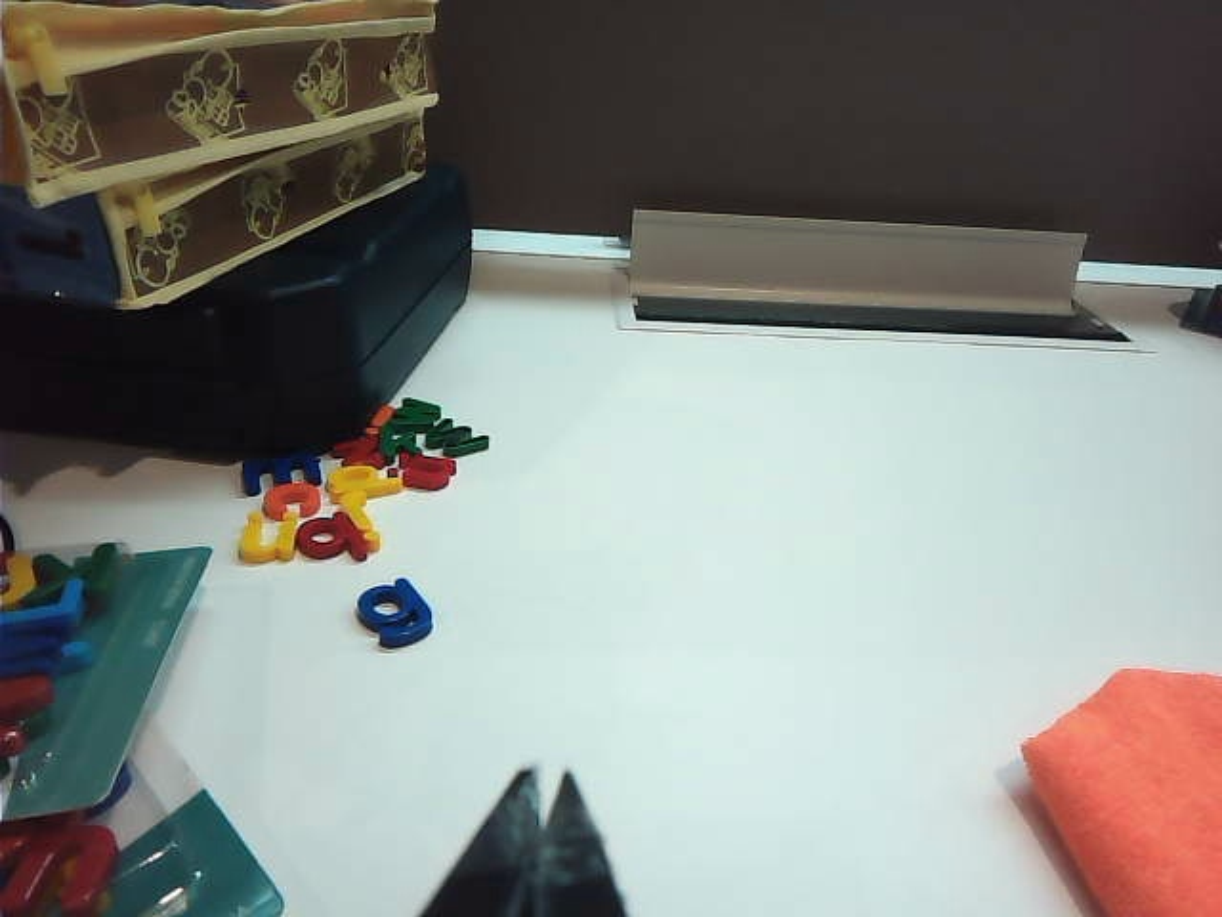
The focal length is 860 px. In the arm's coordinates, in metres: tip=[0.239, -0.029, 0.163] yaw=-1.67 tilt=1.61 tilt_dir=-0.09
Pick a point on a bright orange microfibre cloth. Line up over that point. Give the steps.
Bright orange microfibre cloth: at (1127, 772)
Spot straight below the gripper: below the image
Gap right in the image ≈ 0.167 m
Gap up in the image ≈ 0.131 m
Image right, in the arm's axes = (cos(yaw), sin(yaw)) = (cos(-1.67), sin(-1.67)) = (-0.099, -0.995)
Image up, in the arm's axes = (-sin(yaw), cos(yaw)) = (0.995, -0.099)
Move = gap right × image right + gap up × image up = 0.167 × (-0.099, -0.995) + 0.131 × (0.995, -0.099) = (0.114, -0.179) m
New position = tip + move = (0.239, -0.029) + (0.114, -0.179) = (0.353, -0.208) m
Length of the move = √(0.114² + (-0.179)²) = 0.212 m
Lined up before the move (within 0.02 m)? 0.212 ≥ 0.02, so no
